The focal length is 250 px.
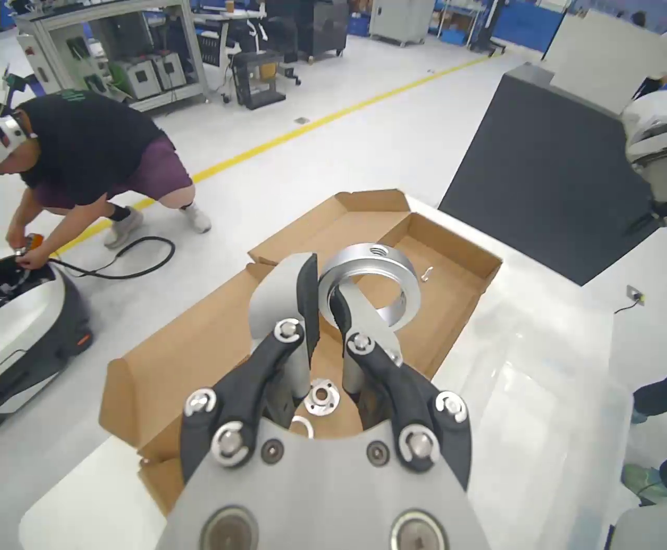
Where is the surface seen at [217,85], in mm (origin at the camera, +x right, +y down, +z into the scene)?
(-1211, -2163, 2691)

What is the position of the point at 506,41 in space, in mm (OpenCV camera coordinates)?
(4269, -5561, 5261)

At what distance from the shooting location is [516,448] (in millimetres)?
356

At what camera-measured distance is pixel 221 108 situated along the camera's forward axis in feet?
8.42

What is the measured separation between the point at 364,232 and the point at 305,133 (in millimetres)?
2204

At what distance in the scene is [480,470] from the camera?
0.34 m

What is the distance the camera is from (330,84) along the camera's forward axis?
10.327ft

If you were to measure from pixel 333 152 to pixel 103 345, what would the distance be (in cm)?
208.0

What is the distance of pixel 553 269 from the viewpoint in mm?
1106

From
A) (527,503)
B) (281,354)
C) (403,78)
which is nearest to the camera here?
(281,354)

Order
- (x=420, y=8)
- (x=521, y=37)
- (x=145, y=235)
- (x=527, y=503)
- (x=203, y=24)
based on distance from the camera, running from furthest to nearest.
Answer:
(x=521, y=37) → (x=420, y=8) → (x=203, y=24) → (x=145, y=235) → (x=527, y=503)

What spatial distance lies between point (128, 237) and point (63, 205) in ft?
1.64

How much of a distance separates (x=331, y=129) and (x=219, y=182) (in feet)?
4.12

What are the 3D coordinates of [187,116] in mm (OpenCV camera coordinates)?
(-1388, -1632, 2428)

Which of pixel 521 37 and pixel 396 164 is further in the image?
pixel 521 37

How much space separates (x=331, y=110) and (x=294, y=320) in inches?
124.60

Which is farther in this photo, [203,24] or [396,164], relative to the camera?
[203,24]

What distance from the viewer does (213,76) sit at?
2.67m

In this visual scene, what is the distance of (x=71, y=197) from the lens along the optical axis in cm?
95.6

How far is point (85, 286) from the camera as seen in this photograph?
127.4 cm

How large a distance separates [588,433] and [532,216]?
3.171 ft

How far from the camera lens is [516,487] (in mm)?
327

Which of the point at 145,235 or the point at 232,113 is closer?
the point at 145,235
